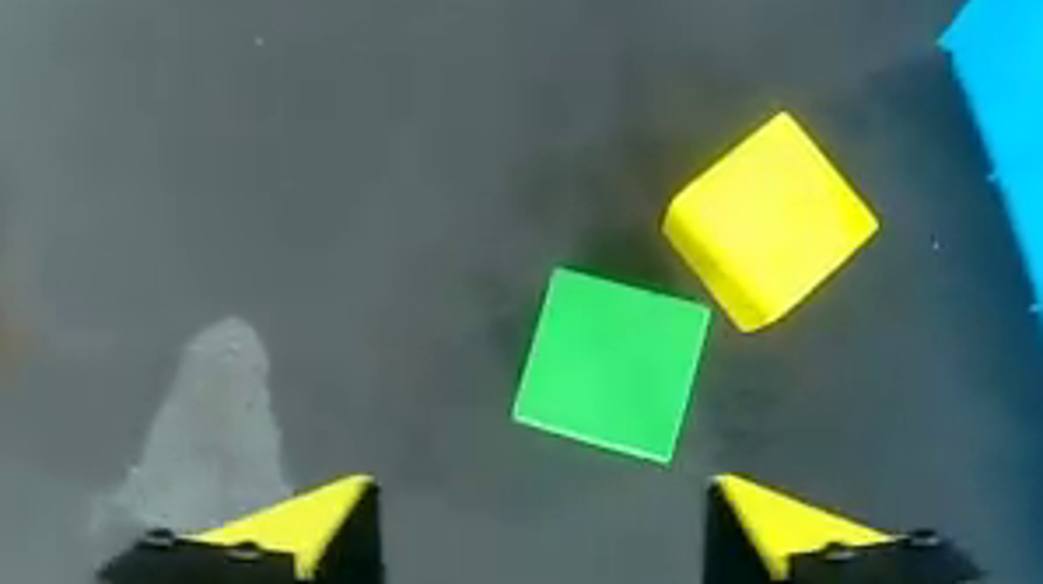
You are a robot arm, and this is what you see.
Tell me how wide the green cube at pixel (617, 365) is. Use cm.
Roughly 3 centimeters.
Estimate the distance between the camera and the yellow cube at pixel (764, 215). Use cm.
Roughly 13 centimeters.
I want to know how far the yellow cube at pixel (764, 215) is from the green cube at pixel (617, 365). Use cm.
About 4 centimeters.
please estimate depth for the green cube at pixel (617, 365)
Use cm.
That's 13 centimeters.
